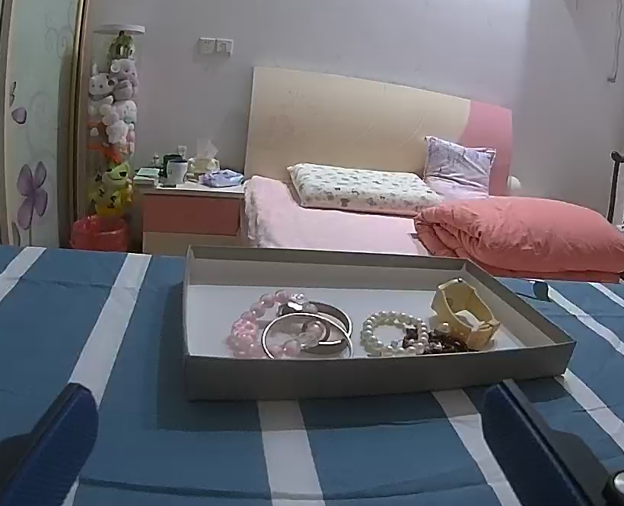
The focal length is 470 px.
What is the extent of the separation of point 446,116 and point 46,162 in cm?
198.3

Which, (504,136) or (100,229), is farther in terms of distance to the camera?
(504,136)

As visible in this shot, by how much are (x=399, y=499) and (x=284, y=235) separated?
1373 millimetres

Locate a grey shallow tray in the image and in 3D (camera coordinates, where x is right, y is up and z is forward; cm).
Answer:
[370,375], at (4.0, -8.4, 31.1)

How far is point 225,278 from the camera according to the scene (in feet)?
1.53

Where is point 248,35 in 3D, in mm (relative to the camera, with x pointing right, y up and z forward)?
(-304, 1075, 2116)

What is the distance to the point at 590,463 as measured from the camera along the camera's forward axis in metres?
0.07

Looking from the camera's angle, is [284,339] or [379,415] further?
[284,339]

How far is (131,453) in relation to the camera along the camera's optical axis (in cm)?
23.2

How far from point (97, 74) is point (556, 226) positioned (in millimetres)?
1954

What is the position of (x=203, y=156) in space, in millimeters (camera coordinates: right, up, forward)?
(-509, 455, 2136)

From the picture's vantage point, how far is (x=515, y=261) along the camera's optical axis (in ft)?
4.28

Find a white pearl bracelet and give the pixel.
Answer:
(389, 330)

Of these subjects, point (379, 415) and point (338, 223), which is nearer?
point (379, 415)

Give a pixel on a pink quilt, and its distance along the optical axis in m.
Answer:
(522,231), 1.329 m

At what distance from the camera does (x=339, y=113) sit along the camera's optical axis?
89.05 inches

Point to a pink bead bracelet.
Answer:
(252,330)

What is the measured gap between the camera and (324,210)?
1.94 meters

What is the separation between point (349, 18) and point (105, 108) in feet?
4.21

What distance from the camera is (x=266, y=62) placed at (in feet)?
7.15

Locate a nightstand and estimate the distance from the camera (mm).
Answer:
[195,212], 2006 mm

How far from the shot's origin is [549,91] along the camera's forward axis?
98.78 inches
